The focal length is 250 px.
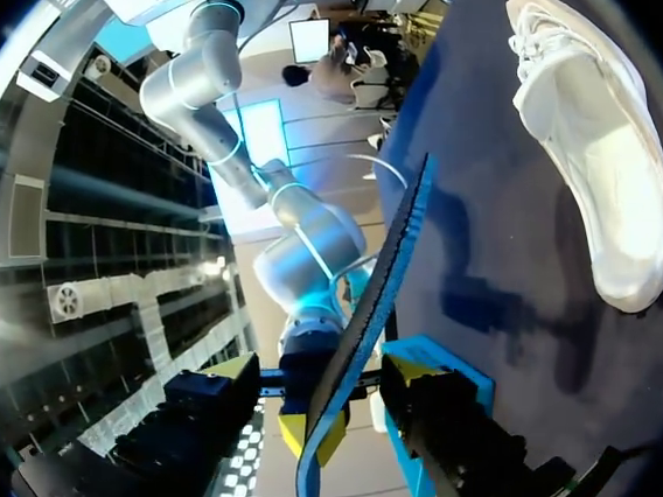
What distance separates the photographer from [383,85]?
66.69 inches

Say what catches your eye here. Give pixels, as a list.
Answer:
- thin insole [377, 315]
- shoe [592, 151]

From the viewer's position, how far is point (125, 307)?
10.135ft

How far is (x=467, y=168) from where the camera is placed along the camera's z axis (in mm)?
371

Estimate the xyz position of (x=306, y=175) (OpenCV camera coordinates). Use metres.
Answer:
(-0.216, -0.642, 2.098)

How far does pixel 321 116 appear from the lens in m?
1.984

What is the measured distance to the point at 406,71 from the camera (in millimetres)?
1725

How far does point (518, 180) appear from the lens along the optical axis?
250 mm

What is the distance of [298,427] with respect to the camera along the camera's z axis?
13.4 cm

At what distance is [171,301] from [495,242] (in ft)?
17.764

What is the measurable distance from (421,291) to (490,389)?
38.1 centimetres

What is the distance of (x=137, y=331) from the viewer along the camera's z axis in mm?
3205

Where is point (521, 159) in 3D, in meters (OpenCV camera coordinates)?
(0.247, -0.120, 0.235)

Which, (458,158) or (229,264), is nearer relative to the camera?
(458,158)

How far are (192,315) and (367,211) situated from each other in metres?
4.669

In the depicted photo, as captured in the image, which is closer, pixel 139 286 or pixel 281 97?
pixel 281 97

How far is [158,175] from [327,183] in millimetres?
4243

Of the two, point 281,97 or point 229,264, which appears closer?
point 281,97
